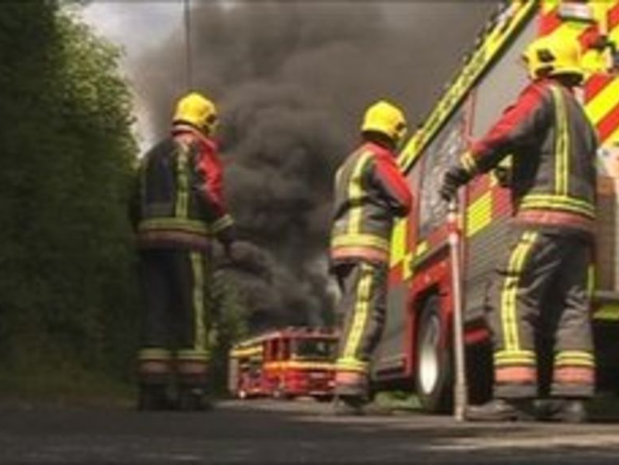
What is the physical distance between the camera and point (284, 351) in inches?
963

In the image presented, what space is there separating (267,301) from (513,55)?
23.6 m

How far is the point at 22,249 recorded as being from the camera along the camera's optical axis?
36.6ft

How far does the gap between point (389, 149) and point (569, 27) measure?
1090 millimetres

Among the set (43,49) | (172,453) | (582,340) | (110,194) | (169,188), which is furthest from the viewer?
(110,194)

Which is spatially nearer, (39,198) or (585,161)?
(585,161)

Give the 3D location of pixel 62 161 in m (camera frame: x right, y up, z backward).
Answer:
(-2.05, 0.59, -12.38)

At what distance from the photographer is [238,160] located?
31.8 metres

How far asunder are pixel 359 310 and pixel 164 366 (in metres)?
1.16

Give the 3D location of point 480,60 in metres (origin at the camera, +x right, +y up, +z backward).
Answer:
(0.99, 0.99, -8.59)

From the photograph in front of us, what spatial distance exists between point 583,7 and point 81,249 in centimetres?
784

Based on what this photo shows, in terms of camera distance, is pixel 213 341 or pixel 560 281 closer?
pixel 560 281

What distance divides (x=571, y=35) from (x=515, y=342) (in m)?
1.80

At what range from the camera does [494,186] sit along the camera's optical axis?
309 inches

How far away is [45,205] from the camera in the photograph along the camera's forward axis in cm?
1147

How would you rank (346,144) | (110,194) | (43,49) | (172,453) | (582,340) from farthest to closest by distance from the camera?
(346,144)
(110,194)
(43,49)
(582,340)
(172,453)

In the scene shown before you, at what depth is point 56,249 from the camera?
41.8ft

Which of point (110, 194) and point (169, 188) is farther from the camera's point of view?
point (110, 194)

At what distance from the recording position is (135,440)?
4843 mm

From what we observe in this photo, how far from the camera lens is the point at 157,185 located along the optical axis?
7.94 metres

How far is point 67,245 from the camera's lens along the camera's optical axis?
43.9ft

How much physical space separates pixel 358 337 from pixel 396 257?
318cm

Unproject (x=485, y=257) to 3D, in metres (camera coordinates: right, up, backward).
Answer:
(0.94, -0.13, -7.92)
